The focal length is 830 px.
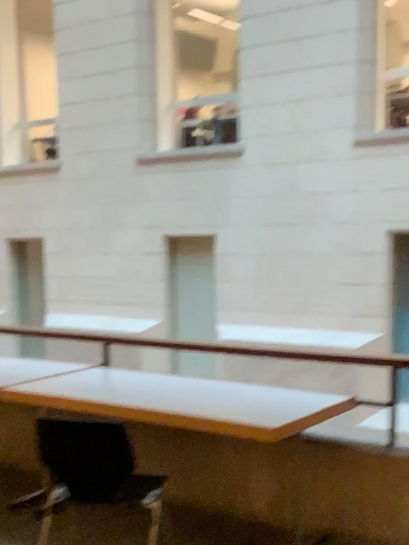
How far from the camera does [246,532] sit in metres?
4.25

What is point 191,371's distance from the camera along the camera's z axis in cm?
477

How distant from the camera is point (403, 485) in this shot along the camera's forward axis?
388cm

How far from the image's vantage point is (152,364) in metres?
4.92

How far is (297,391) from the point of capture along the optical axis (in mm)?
4220

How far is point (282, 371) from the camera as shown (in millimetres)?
4862

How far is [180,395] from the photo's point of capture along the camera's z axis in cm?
411
